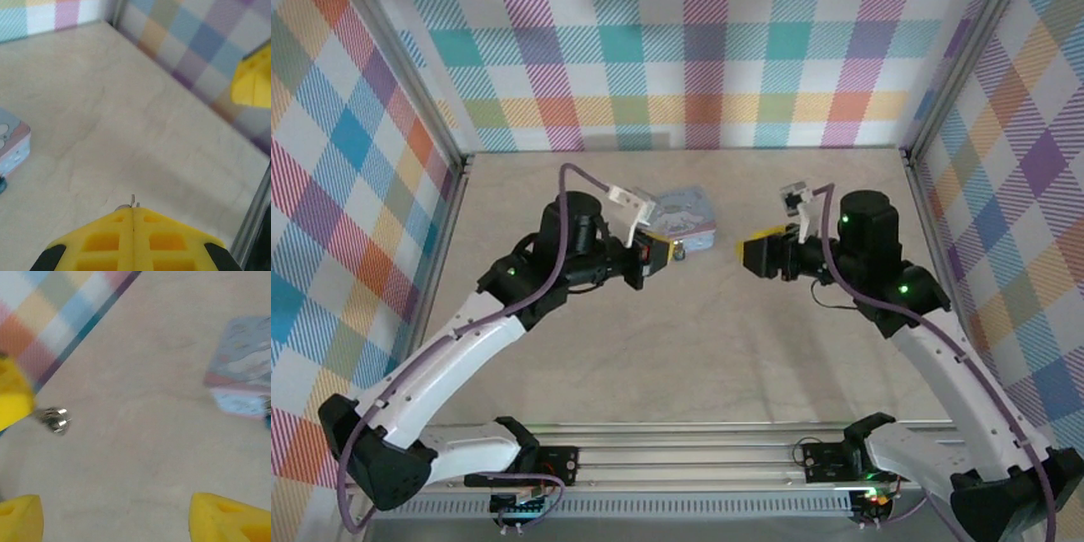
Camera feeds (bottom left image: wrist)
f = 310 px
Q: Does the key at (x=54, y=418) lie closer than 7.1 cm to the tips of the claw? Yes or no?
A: no
